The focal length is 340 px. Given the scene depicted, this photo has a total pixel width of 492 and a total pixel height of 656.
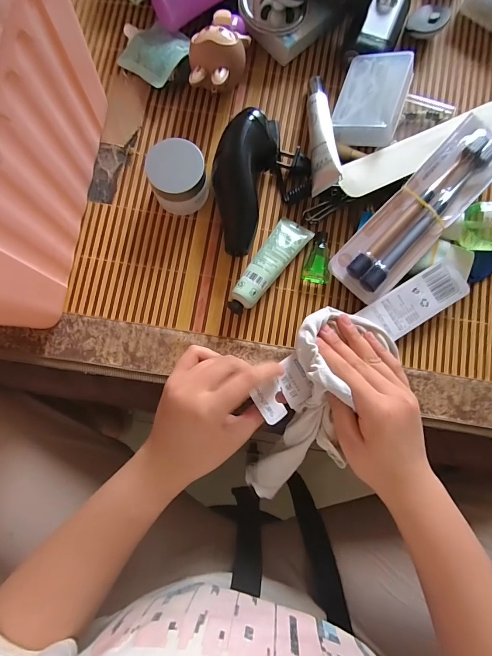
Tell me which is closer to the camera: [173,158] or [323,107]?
[173,158]

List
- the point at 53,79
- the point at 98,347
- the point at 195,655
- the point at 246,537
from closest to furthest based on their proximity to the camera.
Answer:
the point at 195,655 → the point at 53,79 → the point at 98,347 → the point at 246,537

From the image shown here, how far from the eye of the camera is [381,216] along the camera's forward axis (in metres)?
0.334

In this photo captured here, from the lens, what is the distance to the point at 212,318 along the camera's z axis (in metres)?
0.332

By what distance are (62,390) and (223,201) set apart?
0.241 metres

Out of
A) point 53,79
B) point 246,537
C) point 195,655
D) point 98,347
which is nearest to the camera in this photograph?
point 195,655

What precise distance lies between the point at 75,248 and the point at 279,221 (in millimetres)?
203

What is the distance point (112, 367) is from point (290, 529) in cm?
34.4

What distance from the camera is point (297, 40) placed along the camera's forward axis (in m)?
0.348

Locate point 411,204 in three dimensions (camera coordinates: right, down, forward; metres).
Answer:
(0.158, -0.118, 0.328)

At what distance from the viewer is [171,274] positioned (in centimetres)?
33.8

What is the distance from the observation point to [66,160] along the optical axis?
297 millimetres

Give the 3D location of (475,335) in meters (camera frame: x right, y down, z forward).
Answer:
(0.229, 0.007, 0.342)

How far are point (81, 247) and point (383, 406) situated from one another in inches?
12.38

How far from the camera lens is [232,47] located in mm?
320

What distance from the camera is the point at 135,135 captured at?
0.353 metres

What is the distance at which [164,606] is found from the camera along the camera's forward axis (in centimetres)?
25.8

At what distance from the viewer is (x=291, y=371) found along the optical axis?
0.314 metres

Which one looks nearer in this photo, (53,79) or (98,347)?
(53,79)

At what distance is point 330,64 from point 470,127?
161mm

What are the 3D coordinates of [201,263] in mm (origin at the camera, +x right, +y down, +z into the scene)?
(-44, -64, 339)

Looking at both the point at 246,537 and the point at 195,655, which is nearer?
the point at 195,655

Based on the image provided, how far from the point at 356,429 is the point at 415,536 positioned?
100 mm
